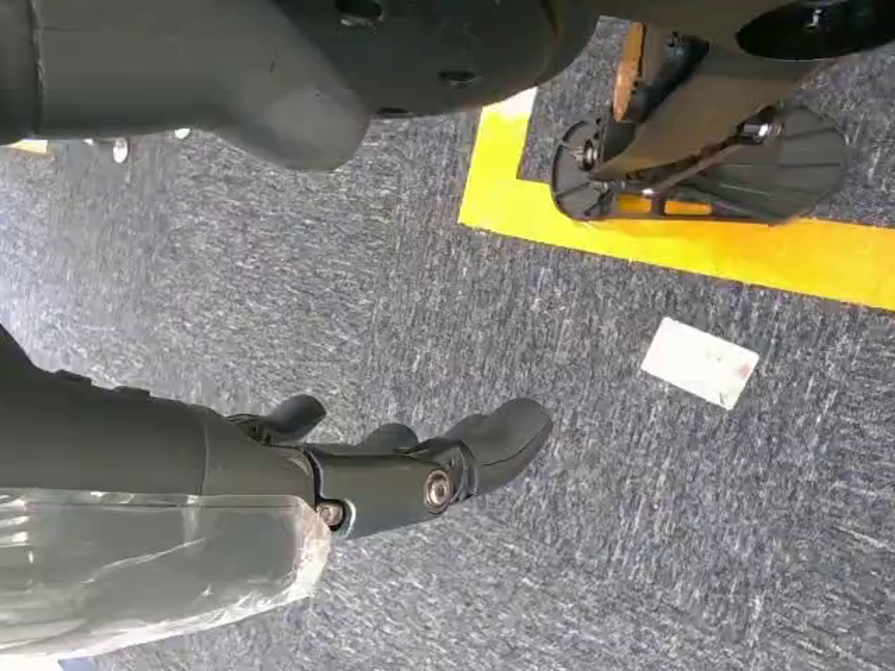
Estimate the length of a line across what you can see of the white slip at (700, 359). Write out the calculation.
True span ≈ 5.3 cm
Opposite edges: (687, 390), (711, 336)
Span in pixels = √((711 − 687)² + (390 − 336)²) = 59 px
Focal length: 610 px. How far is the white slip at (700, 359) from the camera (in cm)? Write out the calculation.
Distance = focal length × true span / span in pixels = 610 × 5.3 / 59 = 54.8 cm
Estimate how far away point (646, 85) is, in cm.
29.8
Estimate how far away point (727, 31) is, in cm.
19.2
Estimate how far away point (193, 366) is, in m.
0.996
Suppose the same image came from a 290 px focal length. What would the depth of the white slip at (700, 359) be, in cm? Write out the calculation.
Distance = focal length × true span / span in pixels = 290 × 5.3 / 59 = 26.1 cm
